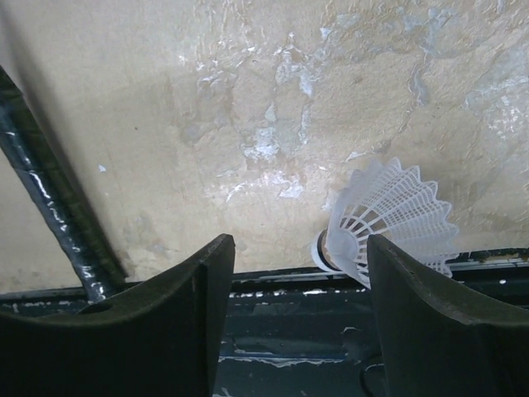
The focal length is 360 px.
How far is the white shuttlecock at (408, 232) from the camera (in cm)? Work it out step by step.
Actual span ≈ 7.3 cm
Edge pixels: (335, 203), (454, 251)
Apparent span = √((454 − 335)² + (251 − 203)²) = 128 px
Distance from the camera = focal length × actual span / apparent span = 360 × 7.3 / 128 = 20.5 cm
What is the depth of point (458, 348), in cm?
6.1
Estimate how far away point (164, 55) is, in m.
0.198
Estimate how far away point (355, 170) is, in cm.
19.9
